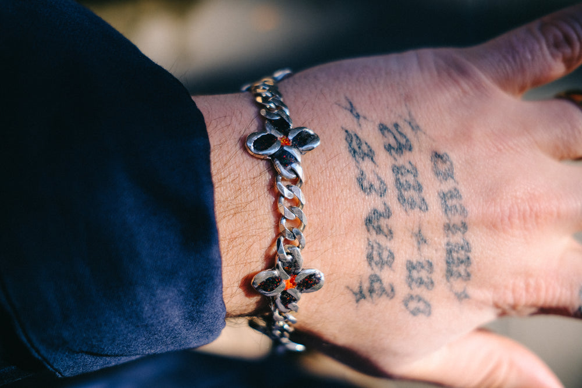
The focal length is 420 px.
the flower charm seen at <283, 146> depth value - 11.1 cm.
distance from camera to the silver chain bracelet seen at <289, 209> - 11.1 cm.
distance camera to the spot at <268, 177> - 11.1 cm.
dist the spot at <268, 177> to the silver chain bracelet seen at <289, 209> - 1.0 cm.
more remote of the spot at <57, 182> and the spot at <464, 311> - The spot at <464, 311>.
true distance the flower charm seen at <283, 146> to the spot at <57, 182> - 5.3 cm.
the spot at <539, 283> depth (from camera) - 14.3 cm.
